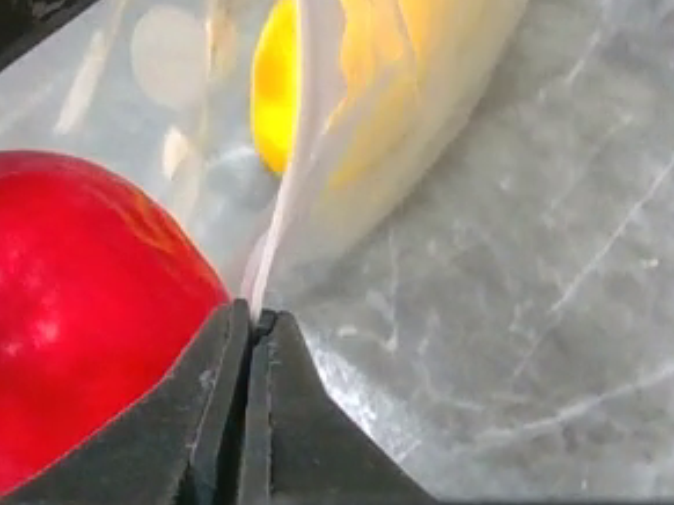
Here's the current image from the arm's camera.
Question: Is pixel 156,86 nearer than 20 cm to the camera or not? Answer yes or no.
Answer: No.

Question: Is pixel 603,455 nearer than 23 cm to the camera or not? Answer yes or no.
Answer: No.

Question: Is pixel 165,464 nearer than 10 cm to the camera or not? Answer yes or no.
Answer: Yes.

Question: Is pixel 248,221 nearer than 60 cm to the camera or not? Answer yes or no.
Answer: Yes.

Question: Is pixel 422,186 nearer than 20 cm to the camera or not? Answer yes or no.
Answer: No.

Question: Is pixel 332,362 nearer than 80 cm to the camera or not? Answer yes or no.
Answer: Yes.

